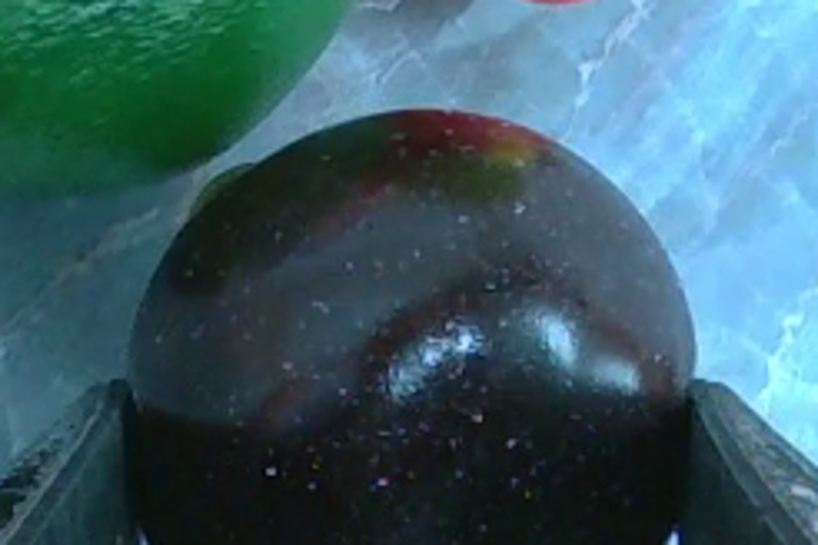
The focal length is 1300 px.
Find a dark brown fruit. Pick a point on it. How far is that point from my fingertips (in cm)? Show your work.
Where the fingertips would meet: at (415, 415), depth ~ 14.9 cm
Dark brown fruit: at (407, 350), depth ~ 12.4 cm
Forward = object depth - fingertip depth = 12.4 - 14.9 = -2.5 cm
Right of the fingertips ~ 0.0 cm
Down from the fingertips ~ -0.9 cm
Total distance = sqrt(forward**2 + right**2 + down**2) = sqrt((-2.5)**2 + 0.0**2 + (-0.9)**2) = 2.7 cm
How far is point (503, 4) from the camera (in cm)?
24.5
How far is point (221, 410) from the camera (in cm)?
12.6
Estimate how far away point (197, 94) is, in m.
0.15
